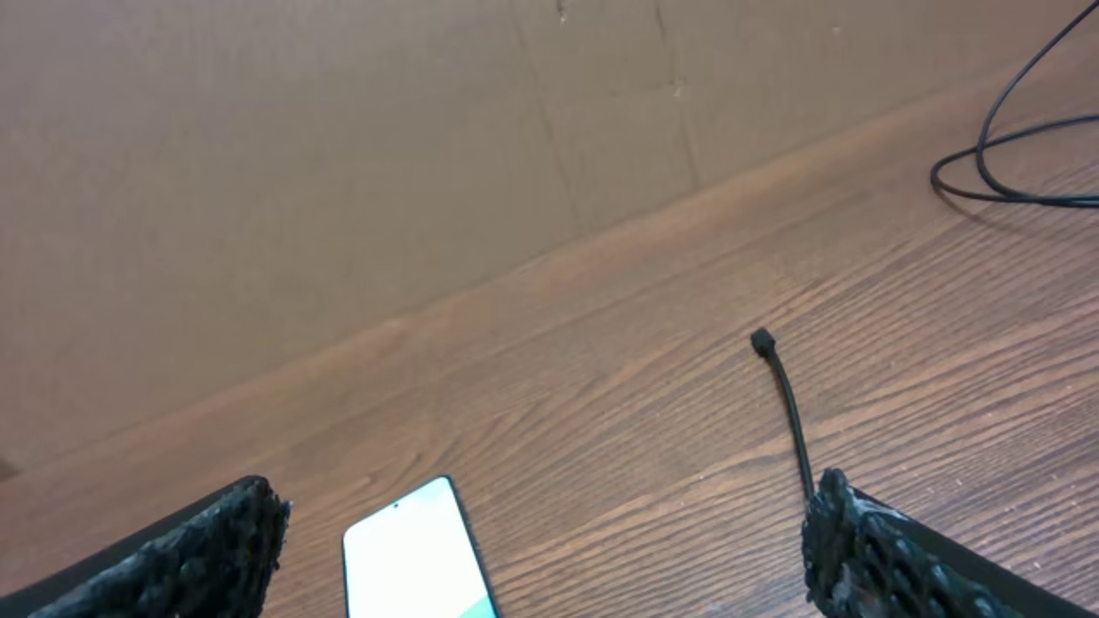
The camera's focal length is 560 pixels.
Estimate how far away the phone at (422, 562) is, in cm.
31.5
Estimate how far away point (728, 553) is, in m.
0.262
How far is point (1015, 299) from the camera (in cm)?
33.8
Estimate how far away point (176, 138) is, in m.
0.512
